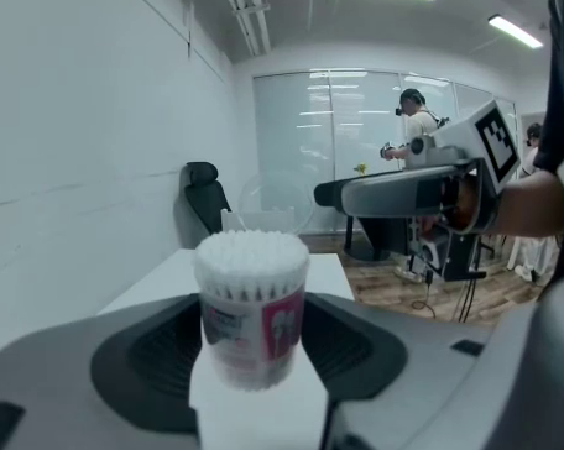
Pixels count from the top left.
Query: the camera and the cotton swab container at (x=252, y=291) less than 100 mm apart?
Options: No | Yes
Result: Yes
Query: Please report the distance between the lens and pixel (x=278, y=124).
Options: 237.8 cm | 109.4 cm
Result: 237.8 cm
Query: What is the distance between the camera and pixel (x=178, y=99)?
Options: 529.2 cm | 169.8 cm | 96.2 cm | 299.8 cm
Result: 96.2 cm
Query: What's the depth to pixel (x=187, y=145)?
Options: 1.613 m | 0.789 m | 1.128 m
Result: 1.128 m
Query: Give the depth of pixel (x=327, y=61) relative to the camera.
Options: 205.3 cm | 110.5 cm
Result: 205.3 cm
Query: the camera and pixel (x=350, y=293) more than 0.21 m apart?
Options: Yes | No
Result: Yes
